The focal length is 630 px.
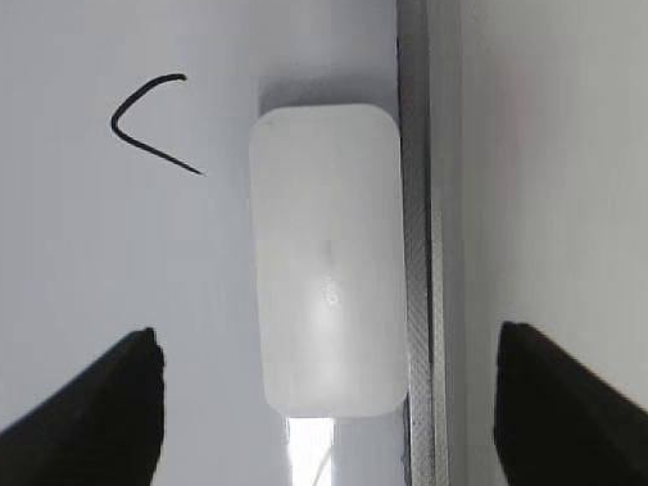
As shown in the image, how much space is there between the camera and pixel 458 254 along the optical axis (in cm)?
29.9

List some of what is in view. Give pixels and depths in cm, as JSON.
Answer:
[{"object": "eraser", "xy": [327, 235], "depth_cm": 29.5}]

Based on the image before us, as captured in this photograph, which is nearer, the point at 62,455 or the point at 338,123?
the point at 62,455

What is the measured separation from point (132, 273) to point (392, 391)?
134 mm

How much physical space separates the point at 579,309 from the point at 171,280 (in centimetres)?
19.5

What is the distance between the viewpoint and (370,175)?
0.948ft

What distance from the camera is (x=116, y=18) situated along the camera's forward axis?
28.5cm

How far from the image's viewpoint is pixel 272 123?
28.6 cm

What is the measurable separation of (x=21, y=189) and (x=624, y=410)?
11.17 inches

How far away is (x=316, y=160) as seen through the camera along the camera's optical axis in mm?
289

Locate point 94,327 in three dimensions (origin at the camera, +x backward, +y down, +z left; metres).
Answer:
(-0.306, 0.041, 0.110)

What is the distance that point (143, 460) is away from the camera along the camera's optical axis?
0.109 m

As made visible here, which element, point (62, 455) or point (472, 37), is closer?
point (62, 455)

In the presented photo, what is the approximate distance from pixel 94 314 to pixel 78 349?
0.019 meters

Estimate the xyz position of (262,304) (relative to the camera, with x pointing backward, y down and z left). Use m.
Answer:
(-0.295, 0.029, 0.029)

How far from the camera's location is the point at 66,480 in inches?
3.17

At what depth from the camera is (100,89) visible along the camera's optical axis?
11.40 inches

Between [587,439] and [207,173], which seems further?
[207,173]
